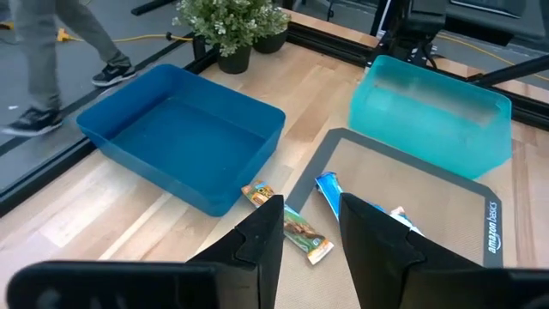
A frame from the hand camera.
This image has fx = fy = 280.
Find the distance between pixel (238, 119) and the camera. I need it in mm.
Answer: 488 mm
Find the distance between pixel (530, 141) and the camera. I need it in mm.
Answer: 539 mm
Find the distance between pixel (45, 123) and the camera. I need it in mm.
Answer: 1489 mm
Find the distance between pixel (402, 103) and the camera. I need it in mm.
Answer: 578 mm
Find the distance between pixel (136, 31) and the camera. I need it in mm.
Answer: 2429 mm
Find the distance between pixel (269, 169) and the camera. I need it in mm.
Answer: 442 mm
